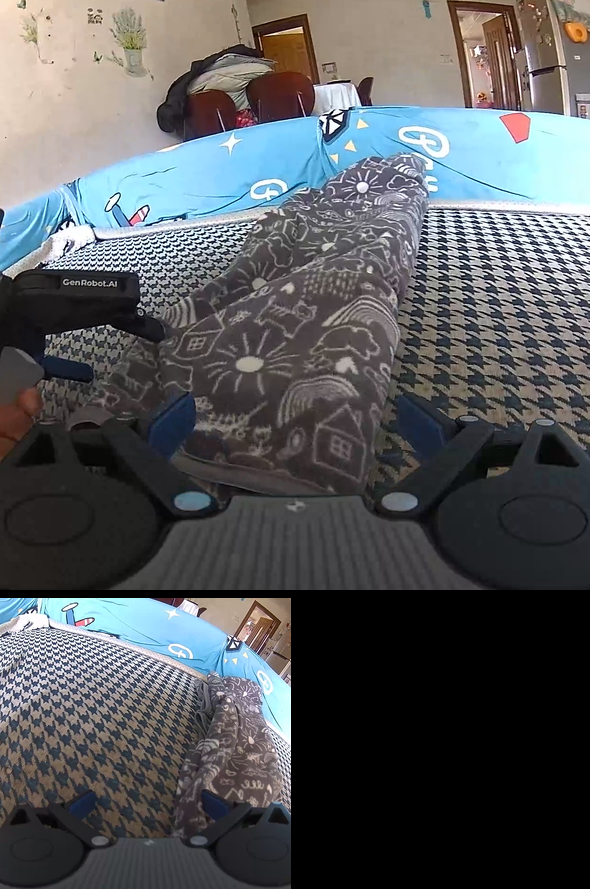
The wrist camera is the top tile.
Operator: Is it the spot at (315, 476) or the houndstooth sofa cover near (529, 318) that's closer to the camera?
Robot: the spot at (315, 476)
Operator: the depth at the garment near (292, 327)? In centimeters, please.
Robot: approx. 23.6 cm
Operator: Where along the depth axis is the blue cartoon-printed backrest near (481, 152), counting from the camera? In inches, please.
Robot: approx. 19.7 in
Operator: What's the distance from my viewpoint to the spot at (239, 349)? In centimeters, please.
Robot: approx. 22.2 cm
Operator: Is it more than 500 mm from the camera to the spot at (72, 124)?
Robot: yes
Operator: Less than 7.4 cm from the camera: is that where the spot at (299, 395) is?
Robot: no
